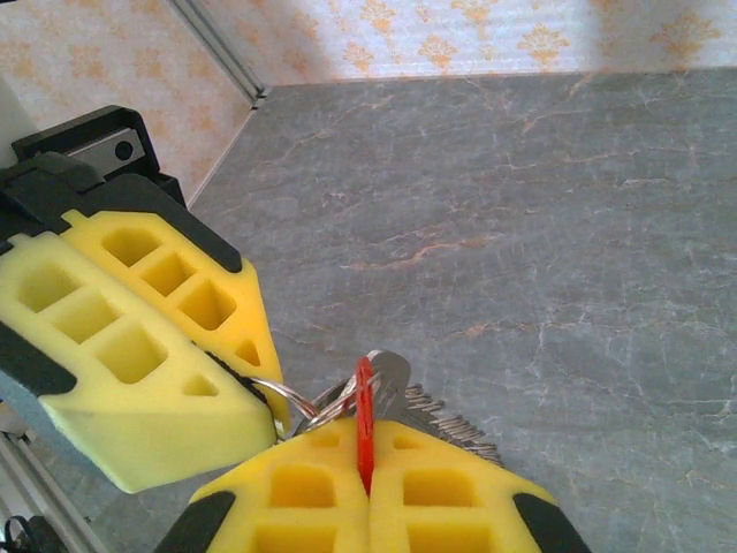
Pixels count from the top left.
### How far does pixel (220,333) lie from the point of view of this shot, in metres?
Estimated at 0.098 metres.

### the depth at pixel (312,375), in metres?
That's 0.482 metres.

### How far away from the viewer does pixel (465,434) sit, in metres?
Maybe 0.381 metres.

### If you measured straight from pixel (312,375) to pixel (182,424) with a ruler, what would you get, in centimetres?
Best guess: 40.2 centimetres.

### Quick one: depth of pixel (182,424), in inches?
Roughly 3.5 inches from the viewpoint.

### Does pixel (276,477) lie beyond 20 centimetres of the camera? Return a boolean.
False

